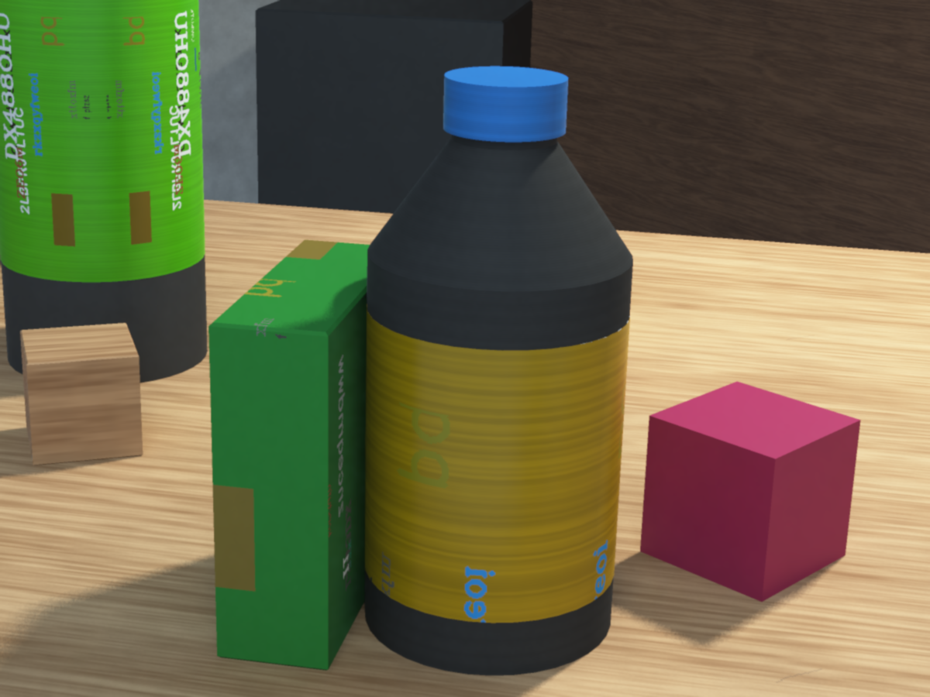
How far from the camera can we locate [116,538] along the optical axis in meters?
0.477

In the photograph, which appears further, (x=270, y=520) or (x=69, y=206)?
(x=69, y=206)

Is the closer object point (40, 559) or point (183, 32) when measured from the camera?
point (40, 559)

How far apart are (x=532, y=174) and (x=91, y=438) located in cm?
21.1

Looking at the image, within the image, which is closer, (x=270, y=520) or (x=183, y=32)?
(x=270, y=520)

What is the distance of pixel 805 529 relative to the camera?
45.7 cm

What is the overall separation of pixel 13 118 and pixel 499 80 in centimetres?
25.0

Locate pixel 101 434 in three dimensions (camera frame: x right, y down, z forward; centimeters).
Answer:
(-11.8, 2.8, 52.9)

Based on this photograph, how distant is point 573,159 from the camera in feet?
12.379

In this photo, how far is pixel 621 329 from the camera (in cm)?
39.8

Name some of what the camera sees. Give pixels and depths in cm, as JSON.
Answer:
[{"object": "cube", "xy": [81, 393], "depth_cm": 52.3}, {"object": "box", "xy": [291, 458], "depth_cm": 39.1}]

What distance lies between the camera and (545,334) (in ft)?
1.249

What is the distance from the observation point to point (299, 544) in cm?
39.8

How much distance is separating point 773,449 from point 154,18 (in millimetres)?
268

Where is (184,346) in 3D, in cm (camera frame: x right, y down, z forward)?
(-10.6, -0.1, 61.1)

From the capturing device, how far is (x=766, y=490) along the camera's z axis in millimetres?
440

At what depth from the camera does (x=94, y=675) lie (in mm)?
403
